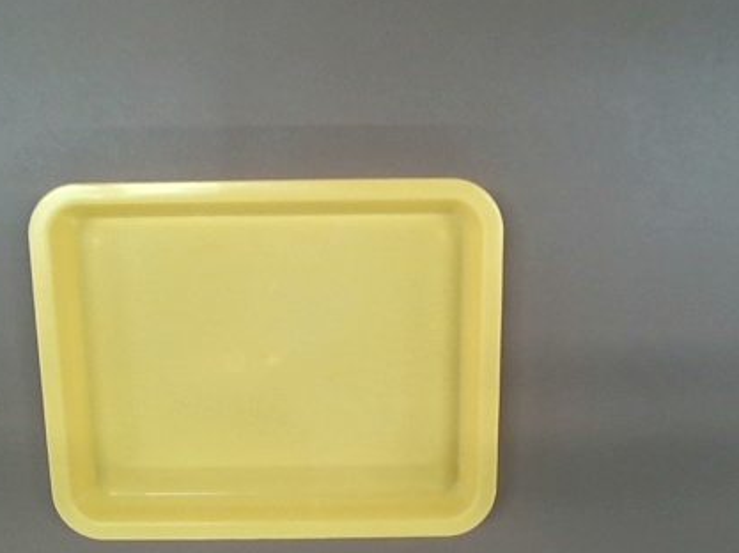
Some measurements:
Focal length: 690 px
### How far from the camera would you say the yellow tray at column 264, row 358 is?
Roughly 52 centimetres.

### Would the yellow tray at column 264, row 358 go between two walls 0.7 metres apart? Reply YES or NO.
YES.

